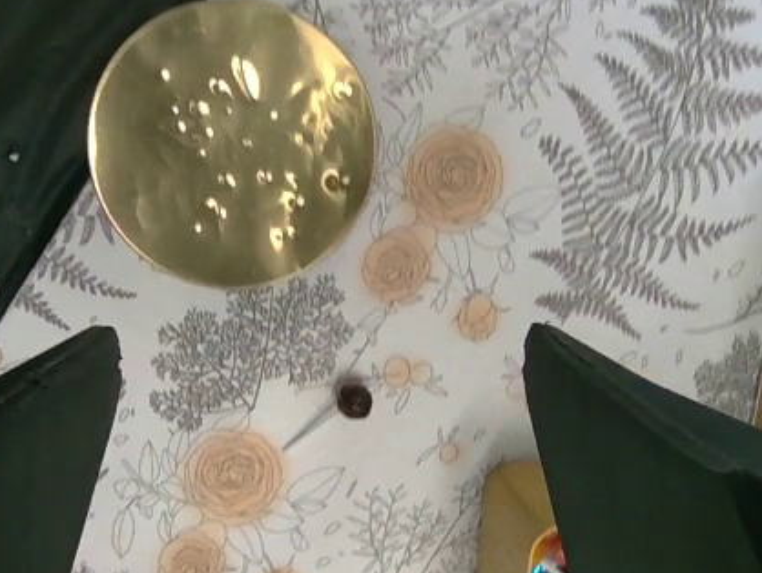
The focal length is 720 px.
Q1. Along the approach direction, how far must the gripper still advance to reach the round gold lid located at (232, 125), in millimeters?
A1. Around 72 mm

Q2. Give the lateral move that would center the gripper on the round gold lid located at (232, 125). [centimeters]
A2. 2.5 cm to the left

